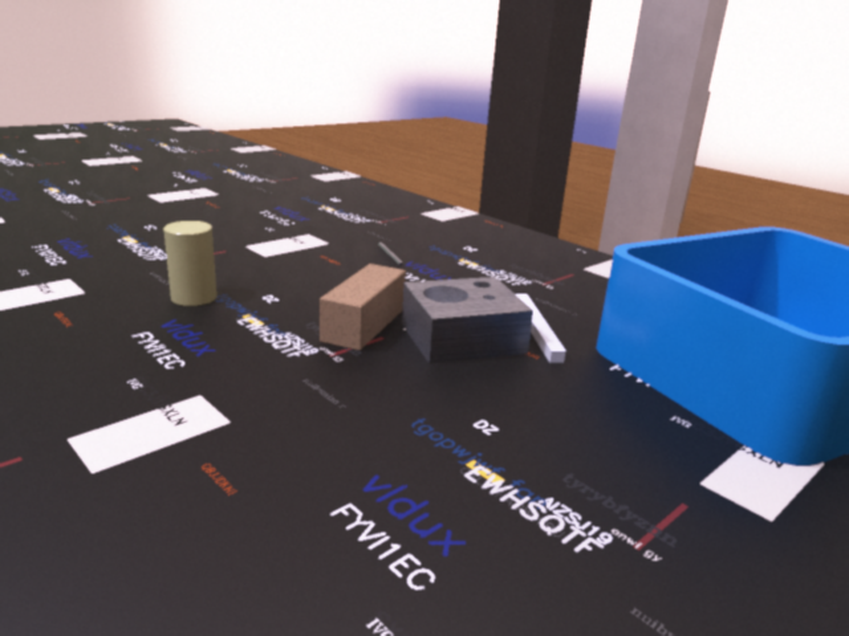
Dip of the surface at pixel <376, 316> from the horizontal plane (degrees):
90 degrees
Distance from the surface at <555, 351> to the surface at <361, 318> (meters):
0.122 m
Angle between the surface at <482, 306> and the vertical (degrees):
88 degrees
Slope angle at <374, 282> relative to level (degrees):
1 degree
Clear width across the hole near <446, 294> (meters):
0.029 m
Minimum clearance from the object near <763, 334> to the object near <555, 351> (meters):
0.028 m
